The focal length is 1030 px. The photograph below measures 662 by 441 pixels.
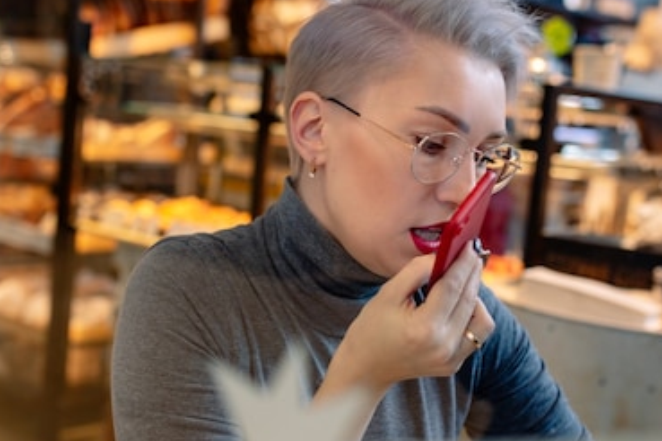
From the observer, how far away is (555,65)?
13.5ft

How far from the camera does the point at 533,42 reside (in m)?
1.01

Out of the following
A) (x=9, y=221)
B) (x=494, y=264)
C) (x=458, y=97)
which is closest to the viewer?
(x=458, y=97)

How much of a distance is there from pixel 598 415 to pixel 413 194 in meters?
0.51

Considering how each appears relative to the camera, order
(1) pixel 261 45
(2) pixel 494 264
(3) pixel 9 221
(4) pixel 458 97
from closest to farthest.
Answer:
(4) pixel 458 97, (2) pixel 494 264, (3) pixel 9 221, (1) pixel 261 45

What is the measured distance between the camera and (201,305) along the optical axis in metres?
0.97

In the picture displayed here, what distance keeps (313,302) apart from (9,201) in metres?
2.54

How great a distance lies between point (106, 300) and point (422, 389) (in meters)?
1.56

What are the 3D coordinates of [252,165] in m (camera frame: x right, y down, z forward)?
(-0.22, -0.16, 2.93)

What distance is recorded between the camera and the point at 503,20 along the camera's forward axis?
3.16 ft

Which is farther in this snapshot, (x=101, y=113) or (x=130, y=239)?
(x=101, y=113)

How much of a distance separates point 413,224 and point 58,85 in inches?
110

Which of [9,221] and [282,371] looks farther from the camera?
[9,221]

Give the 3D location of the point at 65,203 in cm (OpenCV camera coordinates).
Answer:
(-83, -5, 322)

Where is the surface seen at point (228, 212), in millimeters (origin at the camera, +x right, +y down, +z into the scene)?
(-282, -22, 2838)

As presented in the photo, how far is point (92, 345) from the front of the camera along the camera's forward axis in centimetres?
262

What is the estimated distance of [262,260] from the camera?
3.32 feet

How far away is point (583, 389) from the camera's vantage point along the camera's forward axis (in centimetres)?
125

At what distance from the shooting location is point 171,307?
96 cm

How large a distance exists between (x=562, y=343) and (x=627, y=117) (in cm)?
176

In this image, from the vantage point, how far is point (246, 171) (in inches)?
117

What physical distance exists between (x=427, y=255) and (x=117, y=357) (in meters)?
0.35

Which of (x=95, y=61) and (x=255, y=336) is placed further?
(x=95, y=61)
